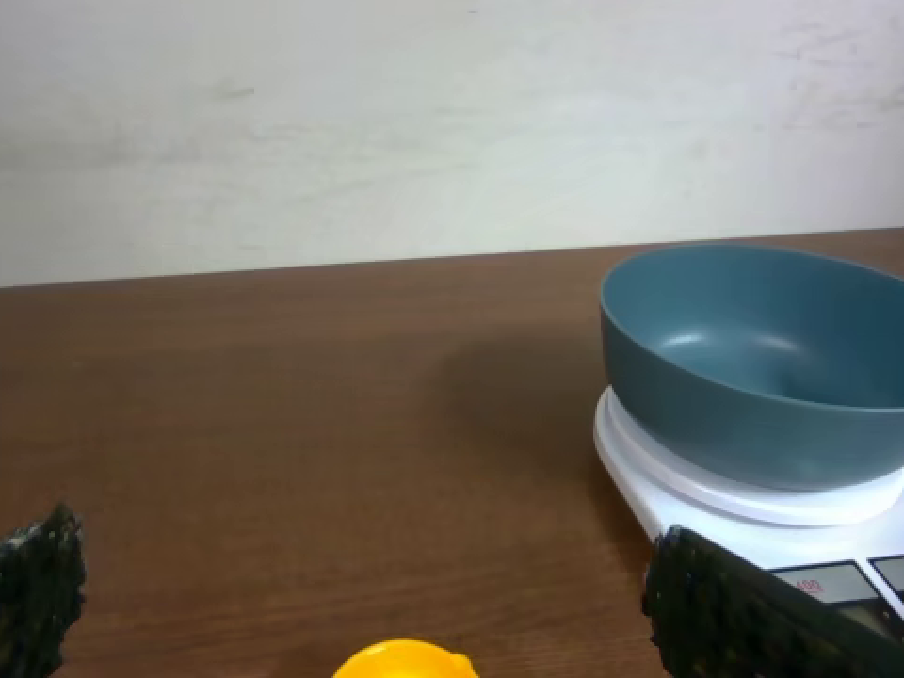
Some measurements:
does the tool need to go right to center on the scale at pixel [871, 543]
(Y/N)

Y

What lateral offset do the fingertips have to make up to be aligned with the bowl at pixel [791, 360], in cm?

24.6 centimetres right

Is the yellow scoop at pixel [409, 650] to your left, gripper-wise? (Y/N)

N

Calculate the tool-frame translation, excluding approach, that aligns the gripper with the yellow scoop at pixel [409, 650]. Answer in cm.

1.3 centimetres right / 12.9 centimetres down

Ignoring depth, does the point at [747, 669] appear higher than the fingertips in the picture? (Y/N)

N

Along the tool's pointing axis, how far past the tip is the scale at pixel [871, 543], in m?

0.136 metres

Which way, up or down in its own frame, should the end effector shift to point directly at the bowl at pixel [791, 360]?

down

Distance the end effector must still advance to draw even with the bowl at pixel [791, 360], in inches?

9.7 inches

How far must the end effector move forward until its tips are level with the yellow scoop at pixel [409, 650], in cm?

8.0 centimetres

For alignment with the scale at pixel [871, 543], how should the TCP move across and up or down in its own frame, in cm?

22.5 centimetres right / 13.1 centimetres down

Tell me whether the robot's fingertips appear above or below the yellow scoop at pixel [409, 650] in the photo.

above

